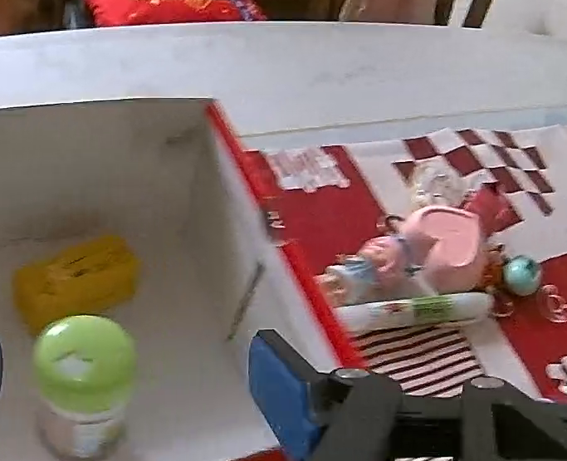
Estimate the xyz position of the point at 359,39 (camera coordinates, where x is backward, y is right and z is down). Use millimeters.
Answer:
(-695, 94, -216)

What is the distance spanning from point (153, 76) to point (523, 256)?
356mm

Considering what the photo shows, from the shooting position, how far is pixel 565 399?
40.7cm

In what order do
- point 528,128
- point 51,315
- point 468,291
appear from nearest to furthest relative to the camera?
point 51,315 → point 468,291 → point 528,128

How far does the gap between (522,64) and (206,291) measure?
0.607 metres

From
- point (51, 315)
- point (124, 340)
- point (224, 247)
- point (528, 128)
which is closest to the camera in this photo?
point (124, 340)

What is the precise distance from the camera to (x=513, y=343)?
0.437m

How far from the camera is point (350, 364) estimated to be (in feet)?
0.852

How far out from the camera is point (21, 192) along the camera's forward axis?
34.4 cm

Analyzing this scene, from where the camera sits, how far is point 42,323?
323mm

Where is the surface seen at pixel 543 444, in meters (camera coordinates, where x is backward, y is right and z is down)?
(-0.086, 0.041, 0.032)

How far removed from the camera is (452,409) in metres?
0.100

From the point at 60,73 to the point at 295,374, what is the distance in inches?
18.36

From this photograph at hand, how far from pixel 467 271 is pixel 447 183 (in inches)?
4.13

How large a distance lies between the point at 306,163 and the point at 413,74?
239 mm

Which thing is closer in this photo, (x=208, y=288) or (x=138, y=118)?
(x=138, y=118)

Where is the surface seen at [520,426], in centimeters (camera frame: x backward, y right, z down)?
(-9.3, 4.0, 3.1)

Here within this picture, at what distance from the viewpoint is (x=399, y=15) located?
117.8cm

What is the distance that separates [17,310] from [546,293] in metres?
0.399

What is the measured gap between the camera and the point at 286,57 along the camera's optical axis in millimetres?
625

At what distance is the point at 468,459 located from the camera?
8.0 cm

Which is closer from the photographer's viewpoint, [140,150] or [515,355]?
[140,150]

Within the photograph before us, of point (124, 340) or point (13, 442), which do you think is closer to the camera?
point (124, 340)
